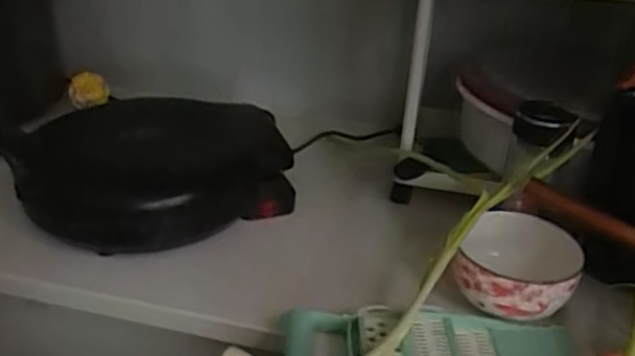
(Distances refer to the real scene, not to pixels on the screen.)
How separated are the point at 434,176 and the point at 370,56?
185 mm

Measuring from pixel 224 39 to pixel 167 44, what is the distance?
0.11 m

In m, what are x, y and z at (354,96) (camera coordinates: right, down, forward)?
(0.053, -0.116, 0.932)

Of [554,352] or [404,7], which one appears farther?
[404,7]

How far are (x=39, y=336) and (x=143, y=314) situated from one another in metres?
0.16

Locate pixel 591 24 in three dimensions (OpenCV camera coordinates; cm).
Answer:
(28.7, -16.1, 68.7)

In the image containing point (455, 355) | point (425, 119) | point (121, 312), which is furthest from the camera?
point (425, 119)

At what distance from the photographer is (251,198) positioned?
28.73 inches

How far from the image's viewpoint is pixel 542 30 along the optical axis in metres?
0.71

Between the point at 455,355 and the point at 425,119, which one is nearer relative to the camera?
the point at 455,355

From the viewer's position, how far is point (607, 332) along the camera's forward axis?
0.63 m

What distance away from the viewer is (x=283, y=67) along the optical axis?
3.121 ft

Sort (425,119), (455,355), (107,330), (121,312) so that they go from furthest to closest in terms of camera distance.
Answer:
(425,119), (107,330), (121,312), (455,355)

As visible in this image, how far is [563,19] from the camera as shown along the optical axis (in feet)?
2.25

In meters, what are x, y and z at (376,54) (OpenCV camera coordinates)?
(0.075, -0.156, 0.832)

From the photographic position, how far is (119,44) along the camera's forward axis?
105.4cm

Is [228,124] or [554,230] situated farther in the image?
[228,124]

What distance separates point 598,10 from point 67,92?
0.76 meters

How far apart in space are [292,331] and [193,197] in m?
0.18

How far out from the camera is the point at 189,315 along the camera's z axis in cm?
64.3

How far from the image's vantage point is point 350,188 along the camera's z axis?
0.86 meters

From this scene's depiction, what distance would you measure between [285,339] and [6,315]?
1.095ft

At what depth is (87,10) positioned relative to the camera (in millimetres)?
1034
